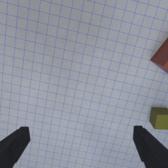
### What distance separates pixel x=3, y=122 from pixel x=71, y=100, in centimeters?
Roughly 14.8 cm in a straight line.

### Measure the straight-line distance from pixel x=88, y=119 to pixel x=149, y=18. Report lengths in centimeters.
Close to 21.5 cm.

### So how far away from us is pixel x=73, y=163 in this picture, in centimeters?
35.1 cm from the camera.

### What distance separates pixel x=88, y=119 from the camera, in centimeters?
Close to 31.6 cm.

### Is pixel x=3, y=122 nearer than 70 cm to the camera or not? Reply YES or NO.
YES.

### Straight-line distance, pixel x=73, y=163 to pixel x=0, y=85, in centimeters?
22.5 cm or so.

